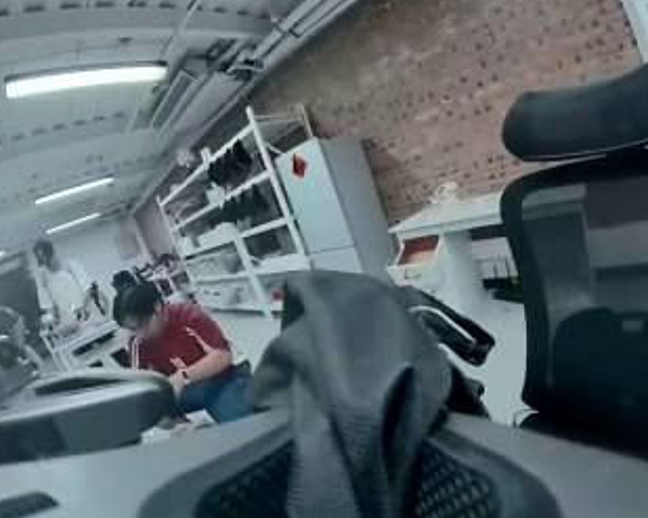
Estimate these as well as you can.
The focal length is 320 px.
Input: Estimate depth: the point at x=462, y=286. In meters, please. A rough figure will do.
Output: 1.96 m
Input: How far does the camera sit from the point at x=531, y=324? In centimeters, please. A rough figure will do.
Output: 58 cm
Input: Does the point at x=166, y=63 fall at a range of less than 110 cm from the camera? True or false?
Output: false
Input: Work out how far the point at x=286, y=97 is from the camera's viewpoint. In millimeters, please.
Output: 2918 mm
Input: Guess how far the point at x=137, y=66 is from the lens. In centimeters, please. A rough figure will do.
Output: 194 cm
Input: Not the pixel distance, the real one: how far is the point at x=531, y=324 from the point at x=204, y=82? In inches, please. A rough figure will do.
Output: 132 in
